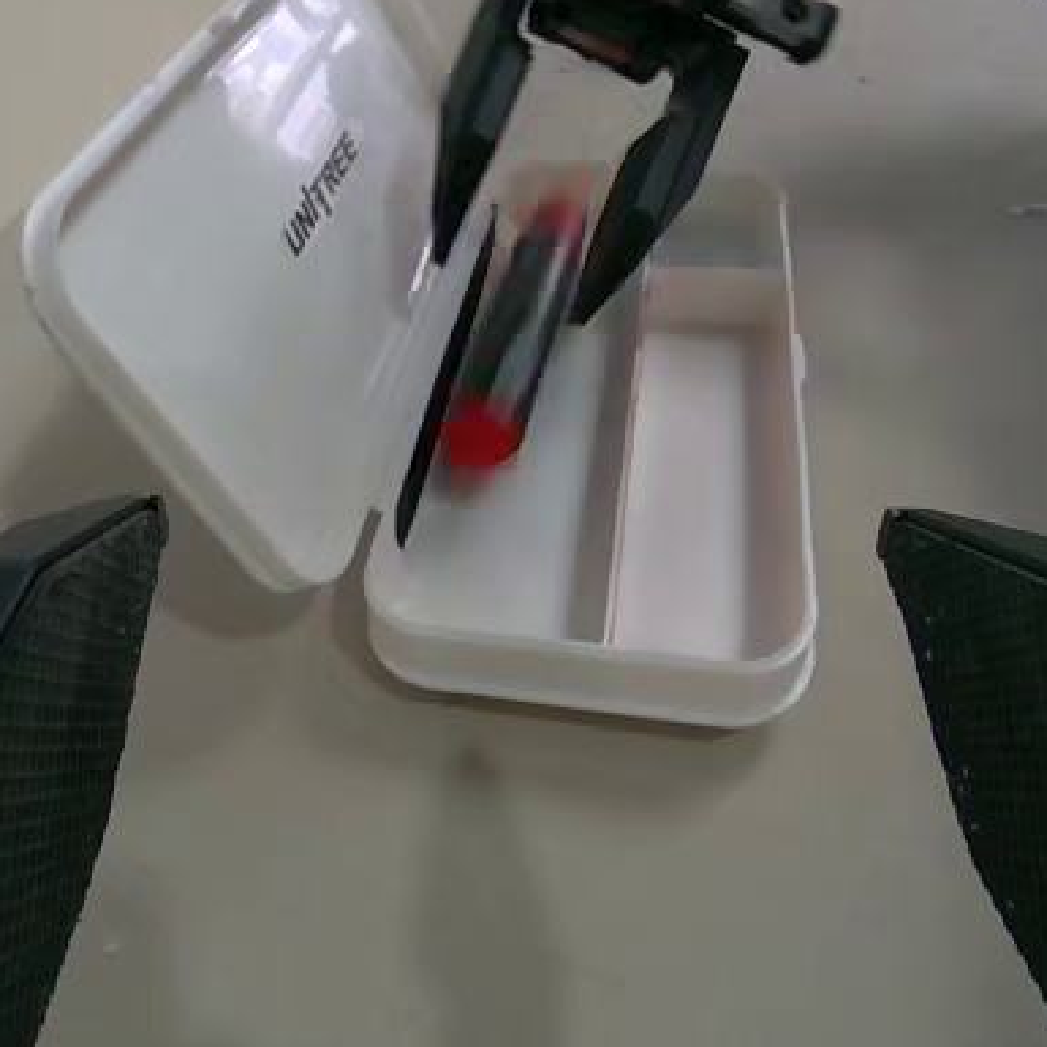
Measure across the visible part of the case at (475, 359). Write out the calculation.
True size ≈ 15.0 cm
Opposite edges: (113, 122), (811, 579)
Size in the image = √((811 − 113)² + (579 − 122)²) = 834 px
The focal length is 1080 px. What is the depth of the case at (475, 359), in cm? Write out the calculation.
Distance from the camera = focal length × true size / size in the image = 1080 × 15.0 / 834 = 19.4 cm
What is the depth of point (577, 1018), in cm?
15.8
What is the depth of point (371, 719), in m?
0.204
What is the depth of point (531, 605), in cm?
21.8
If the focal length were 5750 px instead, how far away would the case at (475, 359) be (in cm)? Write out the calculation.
Distance from the camera = focal length × true size / size in the image = 5750 × 15.0 / 834 = 103.4 cm
